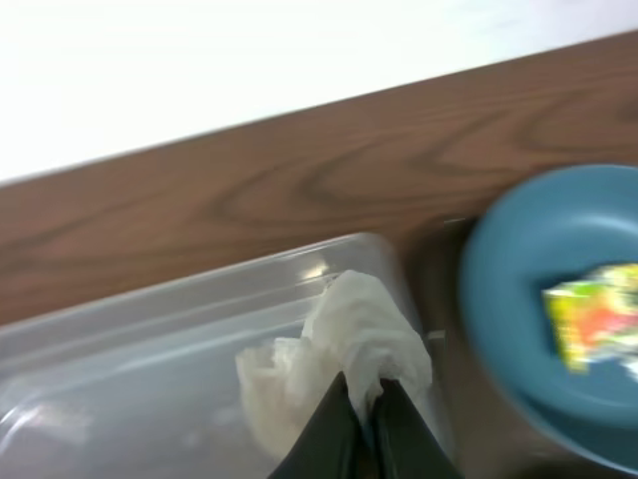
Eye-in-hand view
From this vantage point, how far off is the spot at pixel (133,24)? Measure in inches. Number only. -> 14.4
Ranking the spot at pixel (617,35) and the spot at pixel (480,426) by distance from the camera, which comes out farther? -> spot at pixel (617,35)
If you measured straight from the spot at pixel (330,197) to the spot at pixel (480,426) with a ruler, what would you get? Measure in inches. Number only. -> 8.7
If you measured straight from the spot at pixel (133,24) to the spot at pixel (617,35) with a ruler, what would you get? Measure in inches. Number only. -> 18.4
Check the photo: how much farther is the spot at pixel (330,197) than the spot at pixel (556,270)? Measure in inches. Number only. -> 3.1
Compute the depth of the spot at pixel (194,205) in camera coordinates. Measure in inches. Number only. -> 16.5
